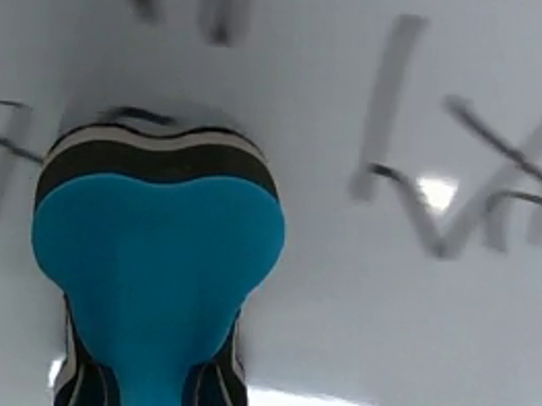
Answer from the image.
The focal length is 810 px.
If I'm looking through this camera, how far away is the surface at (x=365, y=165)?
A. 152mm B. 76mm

A.

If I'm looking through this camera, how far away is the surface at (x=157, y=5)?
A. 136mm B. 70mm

A.

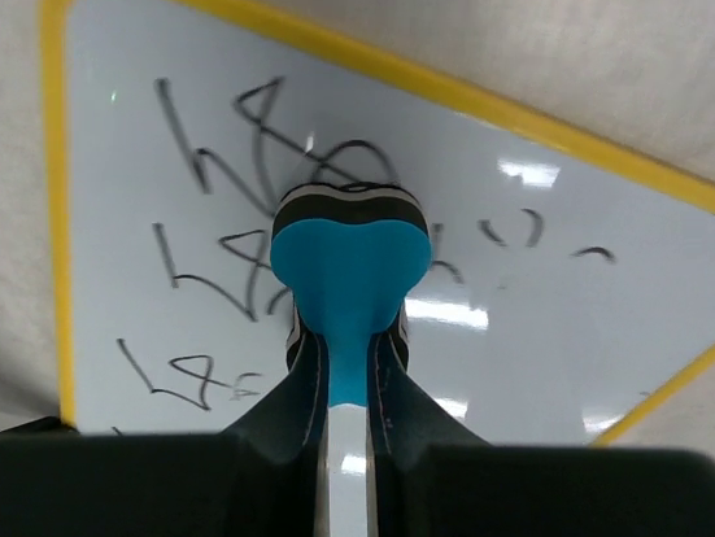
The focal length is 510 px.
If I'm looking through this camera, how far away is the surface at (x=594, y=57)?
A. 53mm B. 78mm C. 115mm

C.

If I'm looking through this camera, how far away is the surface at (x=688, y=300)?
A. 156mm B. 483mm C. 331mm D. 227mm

A.

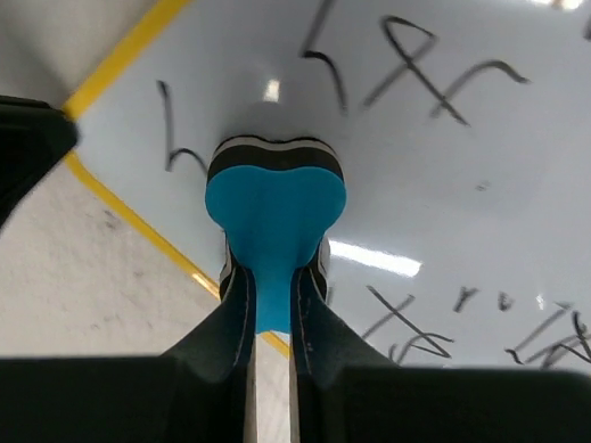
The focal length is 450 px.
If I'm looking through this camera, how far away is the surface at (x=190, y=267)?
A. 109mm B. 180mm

B.

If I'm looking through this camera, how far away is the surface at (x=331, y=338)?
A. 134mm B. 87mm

B.

